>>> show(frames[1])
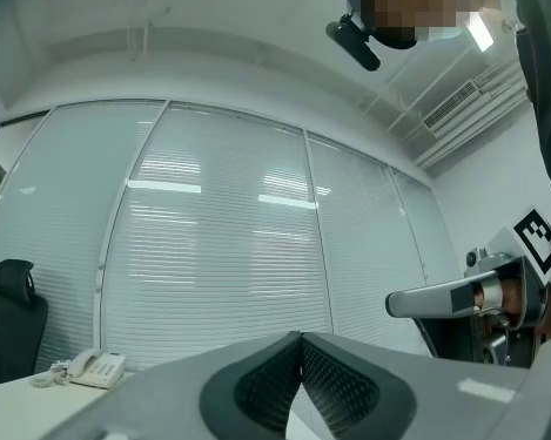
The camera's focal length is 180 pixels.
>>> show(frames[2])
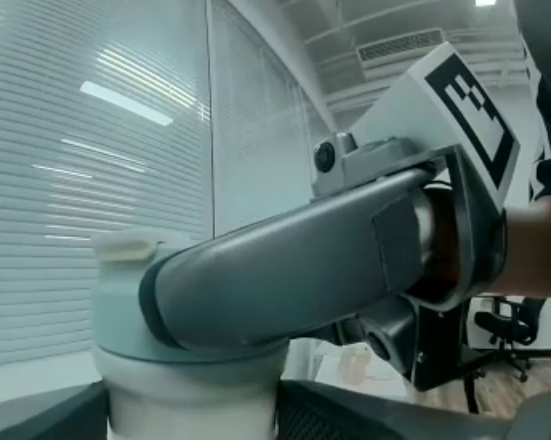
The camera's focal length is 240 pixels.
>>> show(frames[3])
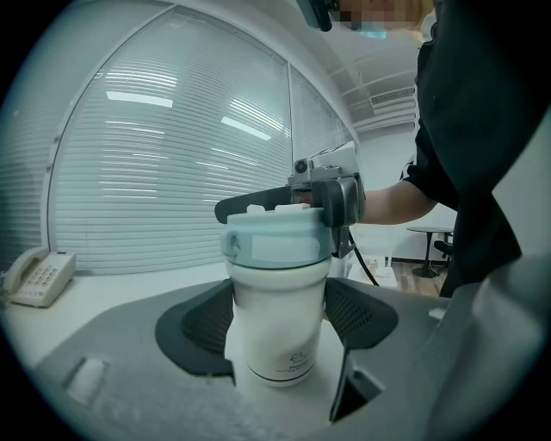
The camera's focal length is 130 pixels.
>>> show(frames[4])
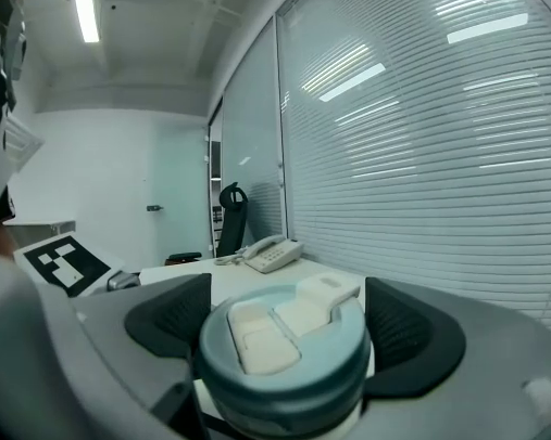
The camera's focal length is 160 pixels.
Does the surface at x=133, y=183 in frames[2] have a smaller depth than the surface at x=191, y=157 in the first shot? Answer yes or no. Yes
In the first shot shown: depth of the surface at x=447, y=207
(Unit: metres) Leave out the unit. 1.89
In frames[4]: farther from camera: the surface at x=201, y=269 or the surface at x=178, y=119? surface at x=178, y=119
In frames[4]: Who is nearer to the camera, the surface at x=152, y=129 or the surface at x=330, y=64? surface at x=330, y=64
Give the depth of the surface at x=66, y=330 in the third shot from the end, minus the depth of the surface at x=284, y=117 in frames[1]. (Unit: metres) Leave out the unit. -1.13
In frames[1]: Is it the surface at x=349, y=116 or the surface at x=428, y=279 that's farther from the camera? surface at x=349, y=116
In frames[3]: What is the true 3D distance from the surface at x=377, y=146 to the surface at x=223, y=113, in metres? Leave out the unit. 3.00
